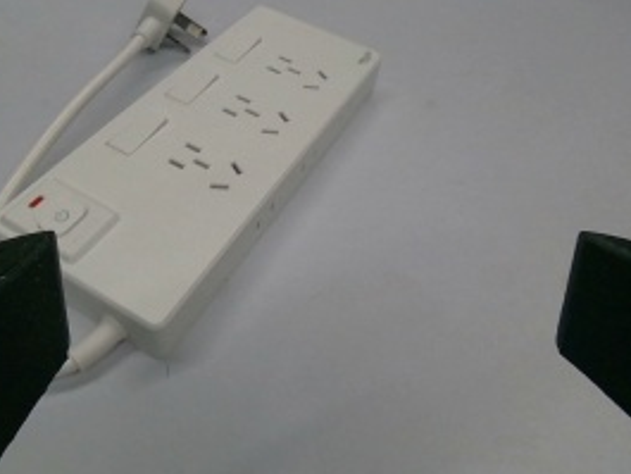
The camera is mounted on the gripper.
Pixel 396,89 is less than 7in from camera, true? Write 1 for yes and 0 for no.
0
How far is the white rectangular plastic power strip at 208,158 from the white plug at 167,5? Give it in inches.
4.7
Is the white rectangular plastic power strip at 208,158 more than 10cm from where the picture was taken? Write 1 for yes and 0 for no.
1
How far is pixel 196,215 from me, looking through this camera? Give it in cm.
20.9
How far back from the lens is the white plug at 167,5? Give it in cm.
28.9
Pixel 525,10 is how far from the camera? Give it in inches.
16.4
